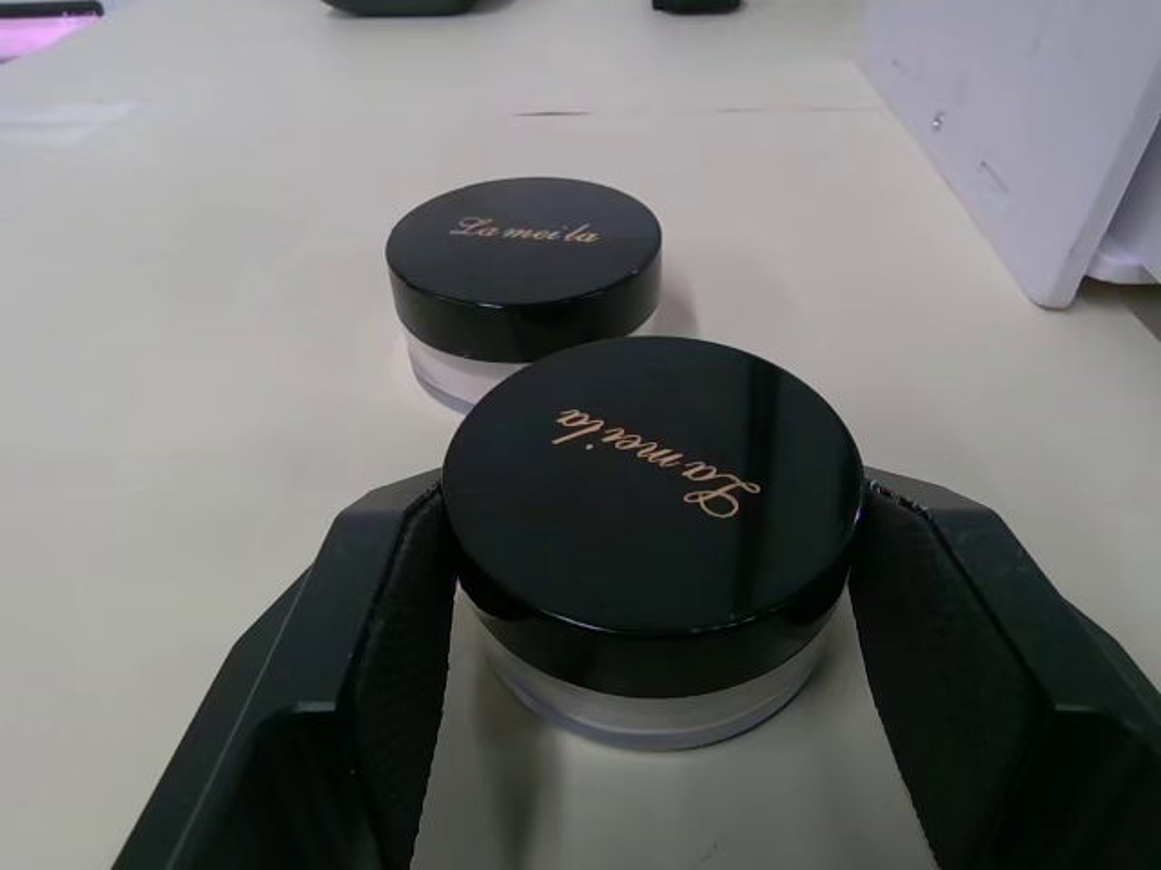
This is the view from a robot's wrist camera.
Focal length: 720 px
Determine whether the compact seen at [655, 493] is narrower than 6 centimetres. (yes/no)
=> Yes.
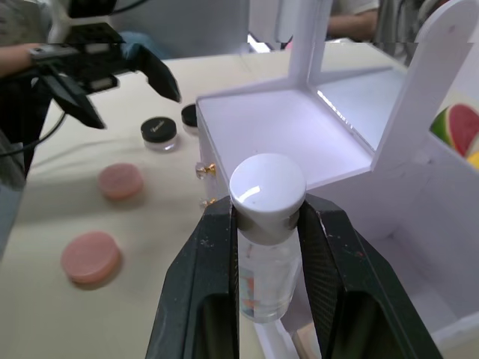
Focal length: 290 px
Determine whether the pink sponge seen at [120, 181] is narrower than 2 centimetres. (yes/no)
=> No.
